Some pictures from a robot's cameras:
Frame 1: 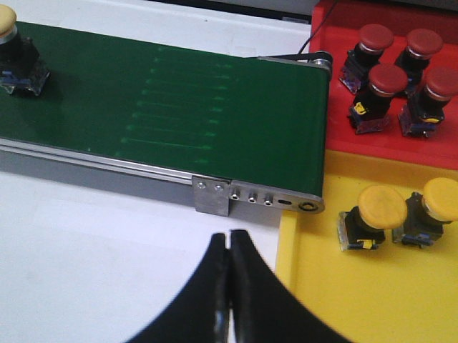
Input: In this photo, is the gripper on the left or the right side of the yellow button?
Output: left
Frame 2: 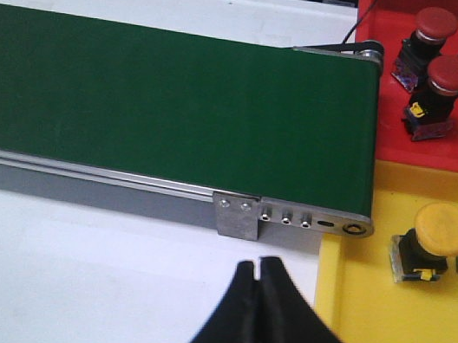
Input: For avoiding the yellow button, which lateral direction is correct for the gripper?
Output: left
